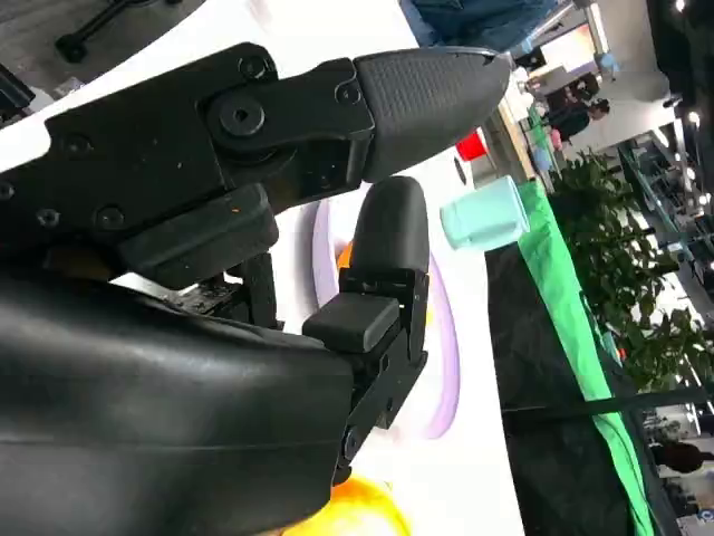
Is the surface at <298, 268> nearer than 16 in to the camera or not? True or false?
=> true
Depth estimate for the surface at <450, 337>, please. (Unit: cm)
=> 43.8 cm
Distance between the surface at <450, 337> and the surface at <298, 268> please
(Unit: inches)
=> 8.5 in
